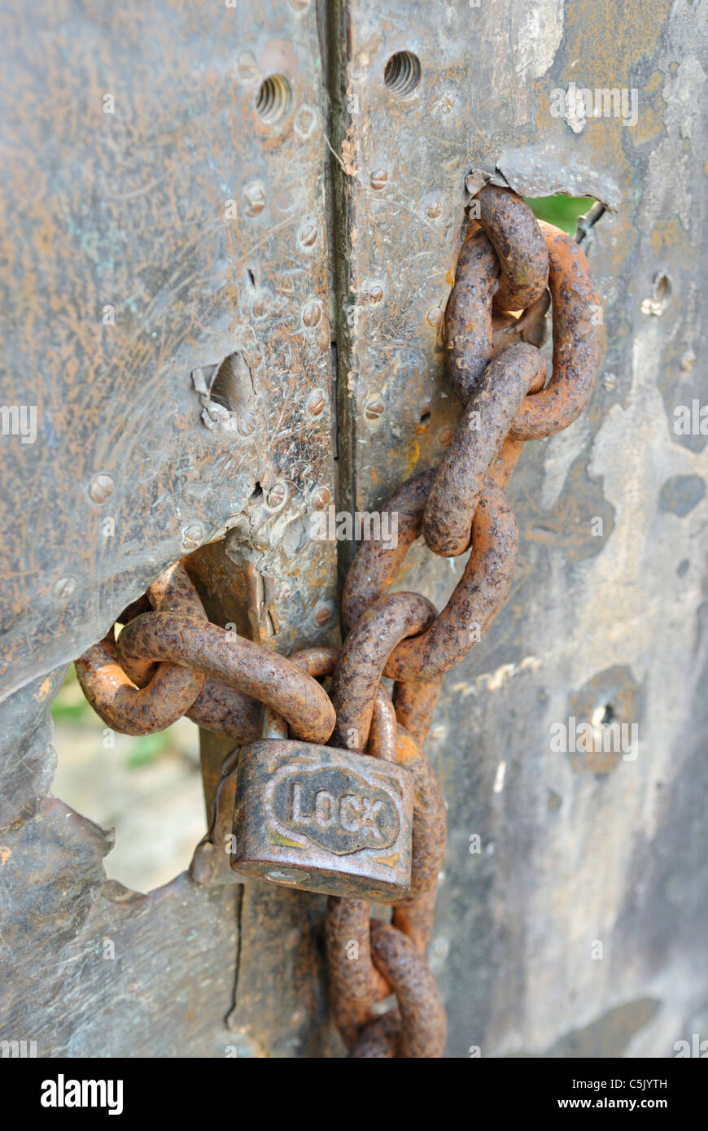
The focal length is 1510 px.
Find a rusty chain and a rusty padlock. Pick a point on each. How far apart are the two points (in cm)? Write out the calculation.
Rusty chain: at (382, 620), depth ≈ 47.6 cm
Rusty padlock: at (321, 817), depth ≈ 46.5 cm
Offset across the image ≈ 6.3 cm
Depth offset = 47.6 - 46.5 = 1.1 cm
Distance = √(offset across the image² + depth offset²) = √(6.3² + 1.1²) = 6.4 cm
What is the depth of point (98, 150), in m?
0.41
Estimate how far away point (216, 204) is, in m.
0.44
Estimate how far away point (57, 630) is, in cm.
45.1
